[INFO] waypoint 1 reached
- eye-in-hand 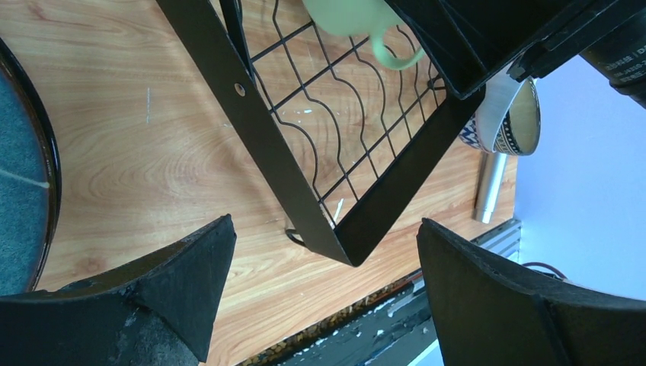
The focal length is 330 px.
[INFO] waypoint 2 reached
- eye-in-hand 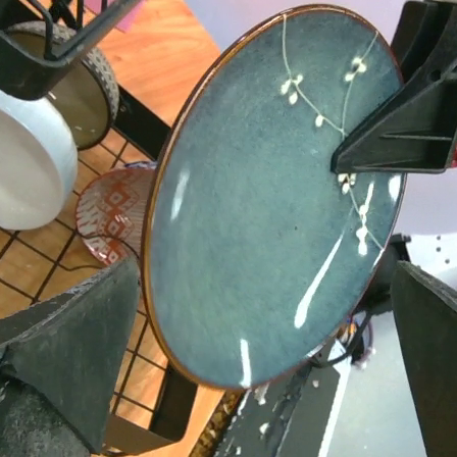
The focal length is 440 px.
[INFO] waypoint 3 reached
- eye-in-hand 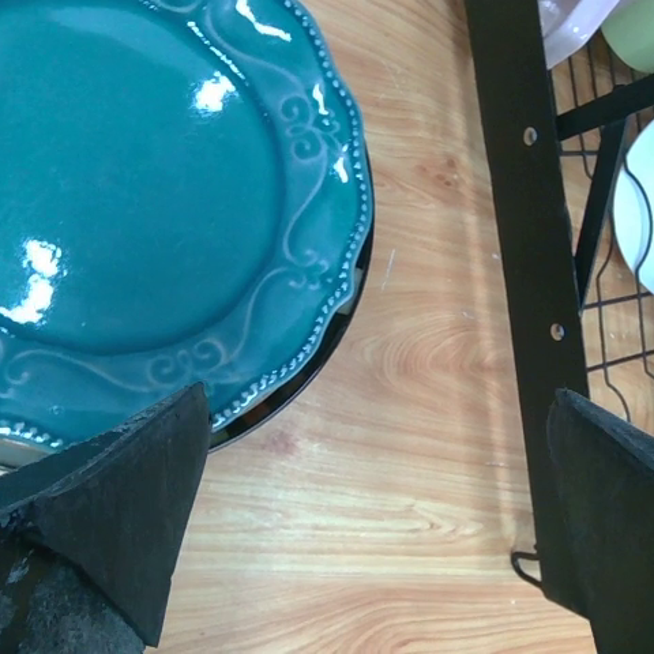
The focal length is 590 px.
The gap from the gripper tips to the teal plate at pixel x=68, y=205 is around 14.6 cm.
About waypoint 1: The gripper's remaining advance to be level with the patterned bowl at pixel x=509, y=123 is 22.0 cm.
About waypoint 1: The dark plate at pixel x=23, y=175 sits 12.4 cm from the gripper's fingertips.
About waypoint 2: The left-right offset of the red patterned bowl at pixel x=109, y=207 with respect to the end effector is 14.4 cm to the left.
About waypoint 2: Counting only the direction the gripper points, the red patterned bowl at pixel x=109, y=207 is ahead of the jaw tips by 17.7 cm.
